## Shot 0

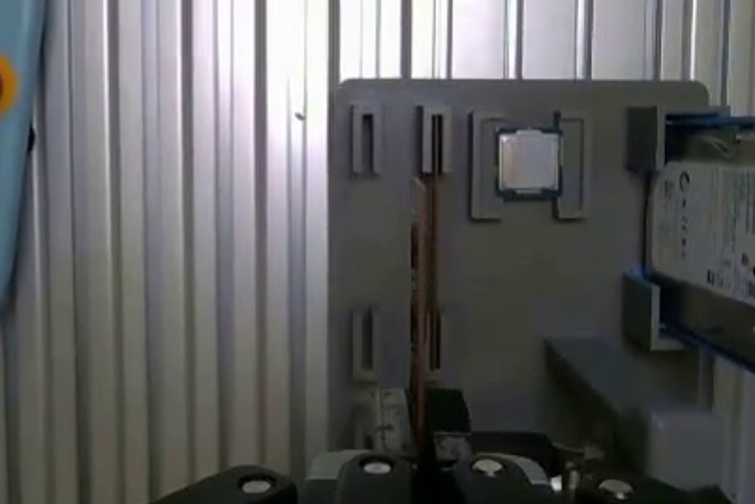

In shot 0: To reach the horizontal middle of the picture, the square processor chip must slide left.
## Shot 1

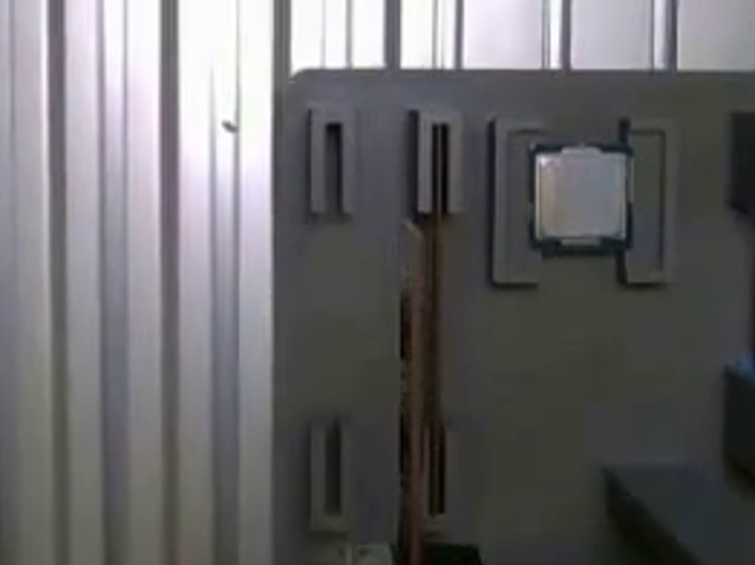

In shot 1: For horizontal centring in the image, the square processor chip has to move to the left.
